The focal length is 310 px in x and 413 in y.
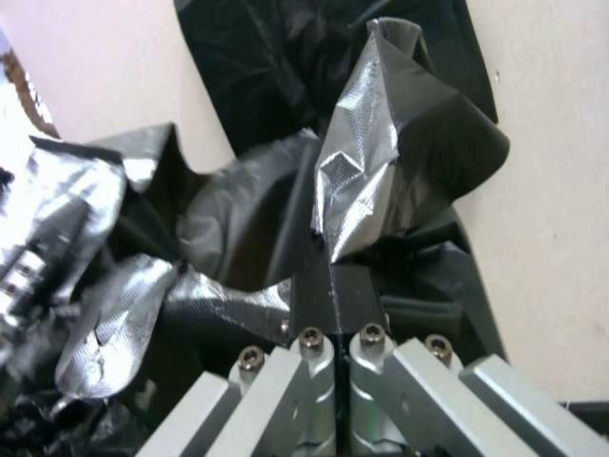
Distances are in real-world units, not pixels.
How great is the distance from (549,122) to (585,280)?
0.549 feet

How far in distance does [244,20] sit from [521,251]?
0.42 m

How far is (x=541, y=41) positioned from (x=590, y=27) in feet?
0.13

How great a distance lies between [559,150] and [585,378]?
0.852 feet

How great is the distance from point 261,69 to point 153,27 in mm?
208

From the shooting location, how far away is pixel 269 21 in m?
0.37

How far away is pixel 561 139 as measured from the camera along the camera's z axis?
347 millimetres

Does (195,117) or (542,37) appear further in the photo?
(195,117)

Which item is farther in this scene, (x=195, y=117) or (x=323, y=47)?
(x=195, y=117)

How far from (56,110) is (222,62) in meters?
0.45

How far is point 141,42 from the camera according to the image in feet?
1.59

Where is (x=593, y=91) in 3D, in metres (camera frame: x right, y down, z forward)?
(0.309, -0.110, 0.324)

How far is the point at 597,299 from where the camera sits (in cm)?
39.0

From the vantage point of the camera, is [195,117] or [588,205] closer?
[588,205]

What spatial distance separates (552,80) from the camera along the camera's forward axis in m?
0.33

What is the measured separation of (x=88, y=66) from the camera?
0.54 metres

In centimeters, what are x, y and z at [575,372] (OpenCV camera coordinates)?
(38.5, 15.2, 42.9)

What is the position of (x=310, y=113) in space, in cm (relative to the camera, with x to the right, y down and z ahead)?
(0.8, -11.4, 40.4)

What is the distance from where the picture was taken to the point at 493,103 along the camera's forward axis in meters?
0.33

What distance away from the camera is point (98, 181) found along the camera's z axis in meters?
0.20

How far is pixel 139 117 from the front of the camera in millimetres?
543
